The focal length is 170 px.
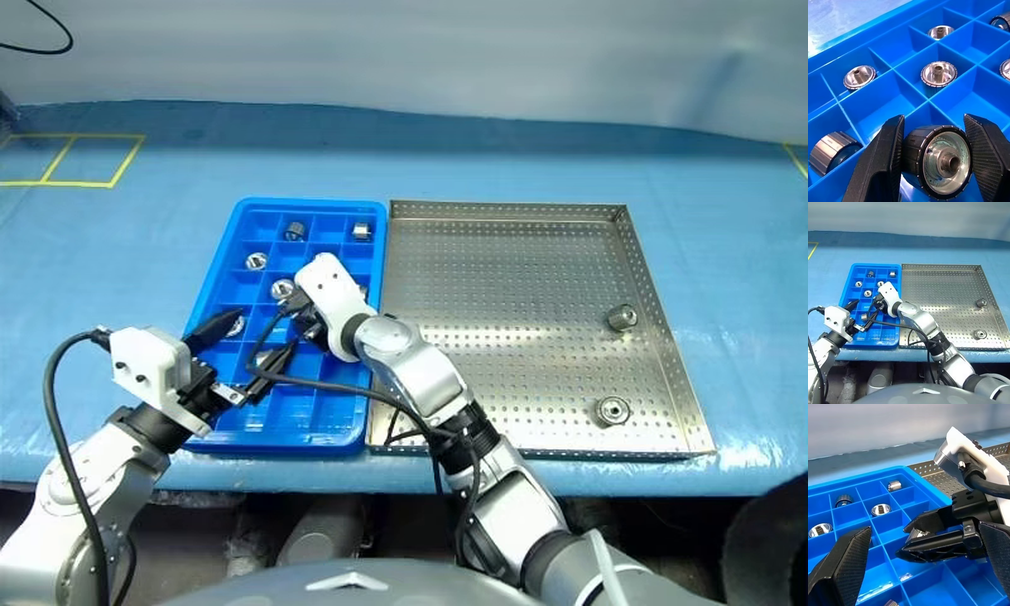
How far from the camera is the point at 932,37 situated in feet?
0.587

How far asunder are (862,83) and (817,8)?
30.1cm

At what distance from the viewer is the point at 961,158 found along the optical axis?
8.1 cm

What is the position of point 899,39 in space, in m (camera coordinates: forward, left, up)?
(0.192, 0.011, 0.071)

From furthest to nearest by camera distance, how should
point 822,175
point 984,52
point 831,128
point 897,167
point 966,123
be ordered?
point 984,52
point 831,128
point 822,175
point 966,123
point 897,167

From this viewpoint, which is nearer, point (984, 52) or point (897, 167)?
point (897, 167)

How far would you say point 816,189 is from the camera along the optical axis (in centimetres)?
10.4

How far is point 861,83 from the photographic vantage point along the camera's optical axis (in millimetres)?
164

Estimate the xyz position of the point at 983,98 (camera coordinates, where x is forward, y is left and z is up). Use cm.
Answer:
(16.3, -7.5, 0.3)

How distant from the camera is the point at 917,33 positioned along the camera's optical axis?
187 millimetres

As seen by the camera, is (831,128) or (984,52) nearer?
(831,128)

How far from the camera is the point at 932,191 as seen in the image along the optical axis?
79 mm

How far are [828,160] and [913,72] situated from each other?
0.110 m

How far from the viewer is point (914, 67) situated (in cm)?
17.1

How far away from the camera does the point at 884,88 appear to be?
6.42 inches

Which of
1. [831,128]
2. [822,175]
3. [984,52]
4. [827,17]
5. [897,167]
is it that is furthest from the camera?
[827,17]

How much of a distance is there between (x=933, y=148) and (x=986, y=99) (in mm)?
110

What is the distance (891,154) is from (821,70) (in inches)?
5.14

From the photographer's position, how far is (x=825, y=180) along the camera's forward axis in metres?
0.105

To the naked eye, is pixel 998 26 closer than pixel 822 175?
No

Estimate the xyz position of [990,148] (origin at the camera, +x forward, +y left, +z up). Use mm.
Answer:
(65, -33, -19)

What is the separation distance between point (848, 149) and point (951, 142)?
0.267 feet

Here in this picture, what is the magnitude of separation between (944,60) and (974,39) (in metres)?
0.053
